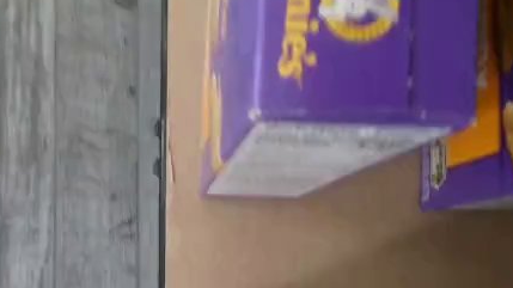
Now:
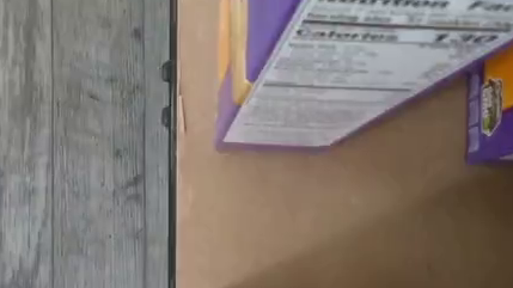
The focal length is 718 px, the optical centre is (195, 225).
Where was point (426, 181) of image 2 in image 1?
[383, 226]
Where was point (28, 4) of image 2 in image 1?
[34, 64]
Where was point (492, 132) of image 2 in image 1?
[439, 185]
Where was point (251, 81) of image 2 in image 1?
[224, 161]
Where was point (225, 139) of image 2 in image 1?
[208, 191]
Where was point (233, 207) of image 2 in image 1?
[215, 249]
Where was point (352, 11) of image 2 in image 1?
[292, 131]
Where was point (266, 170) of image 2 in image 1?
[244, 217]
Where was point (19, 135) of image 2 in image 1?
[25, 181]
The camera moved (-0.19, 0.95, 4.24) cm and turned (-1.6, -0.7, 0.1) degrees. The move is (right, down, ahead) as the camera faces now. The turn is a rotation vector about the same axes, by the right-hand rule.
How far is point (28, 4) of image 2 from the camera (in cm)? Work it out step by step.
In image 1: (34, 64)
Lens distortion: small
Without the rotation = (34, 64) rotated by (1.6, 0.7, -0.1) degrees = (42, 44)
Disparity in y = 44 - 4 = 40 px
Pixels from centre = 44 - 225 = -181 px
Depth = (focal length · move down - pixels from centre · move ahead) / disparity = (718 · 0.95 - (-181) · 4.24) / 40 = (682.1 - (-767.44)) / 40 = 1449.54 / 40 = 36.2 cm
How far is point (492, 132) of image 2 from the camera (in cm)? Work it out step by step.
In image 1: (439, 185)
Lens distortion: small
Without the rotation = (439, 185) rotated by (1.6, 0.7, -0.1) degrees = (449, 164)
Disparity in x = 449 - 492 = -43 px
Pixels from centre = 449 - 195 = 254 px
Depth = (focal length · move right - pixels from centre · move ahead) / disparity = (718 · (-0.19) - 254 · 4.24) / (-43) = (-136.42 - 1076.96) / (-43) = -1213.38 / (-43) = 28.2 cm
